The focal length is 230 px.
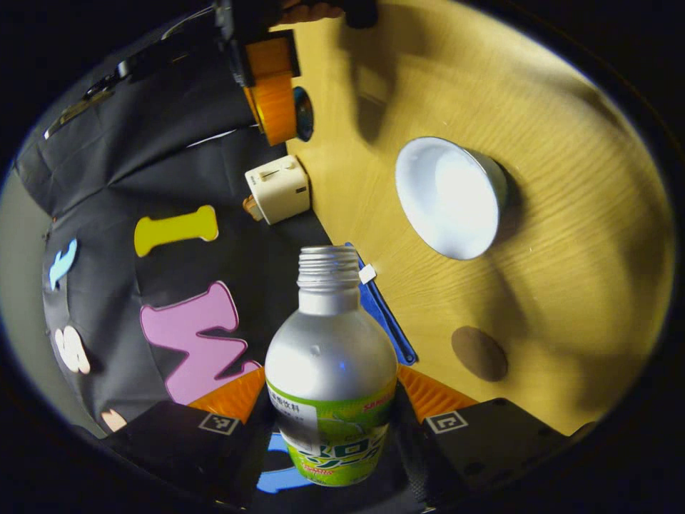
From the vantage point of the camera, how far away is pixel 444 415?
0.06 metres

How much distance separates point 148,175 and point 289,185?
0.50m

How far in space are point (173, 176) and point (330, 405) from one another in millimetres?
775

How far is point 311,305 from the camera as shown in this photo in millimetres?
89

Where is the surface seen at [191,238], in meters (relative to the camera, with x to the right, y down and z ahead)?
(-0.449, -0.067, 0.573)

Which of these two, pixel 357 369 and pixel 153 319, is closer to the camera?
pixel 357 369

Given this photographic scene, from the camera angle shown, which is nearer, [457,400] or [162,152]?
[457,400]

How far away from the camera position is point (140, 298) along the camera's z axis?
0.48m

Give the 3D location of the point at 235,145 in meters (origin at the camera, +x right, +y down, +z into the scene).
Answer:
(-0.328, -0.401, 0.579)

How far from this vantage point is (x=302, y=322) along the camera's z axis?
0.09 metres

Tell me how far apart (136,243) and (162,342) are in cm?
36.3

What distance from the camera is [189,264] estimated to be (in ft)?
1.85

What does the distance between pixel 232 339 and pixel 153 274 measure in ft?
1.16

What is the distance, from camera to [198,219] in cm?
57.6

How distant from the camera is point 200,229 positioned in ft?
1.91

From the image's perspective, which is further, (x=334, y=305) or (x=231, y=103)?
(x=231, y=103)

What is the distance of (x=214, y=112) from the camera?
51.3cm

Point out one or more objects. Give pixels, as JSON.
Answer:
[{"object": "water bottle", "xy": [330, 371]}]
